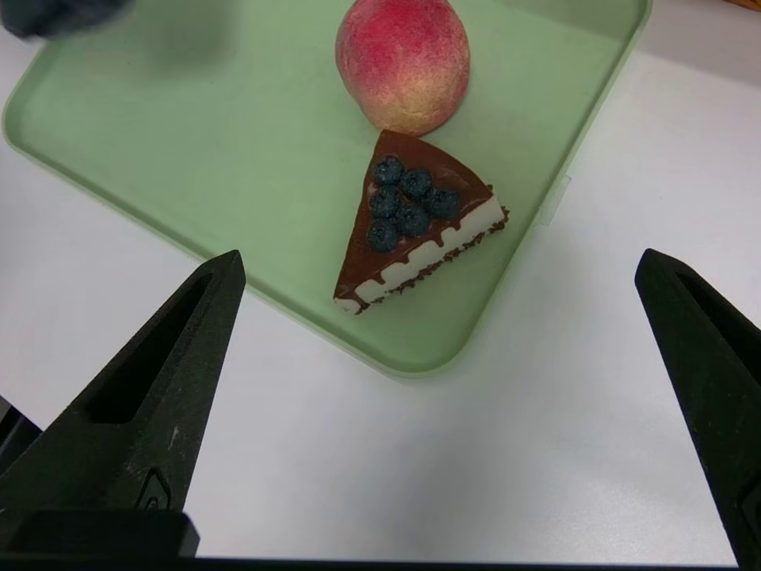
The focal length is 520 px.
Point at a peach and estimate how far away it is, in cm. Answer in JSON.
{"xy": [402, 52], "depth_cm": 24.4}
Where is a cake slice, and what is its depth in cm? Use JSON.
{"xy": [430, 208], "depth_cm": 24.2}
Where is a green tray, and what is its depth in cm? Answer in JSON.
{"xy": [184, 109], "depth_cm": 34.8}
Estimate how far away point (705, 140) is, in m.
0.270
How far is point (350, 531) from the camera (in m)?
0.266
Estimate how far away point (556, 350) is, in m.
0.263
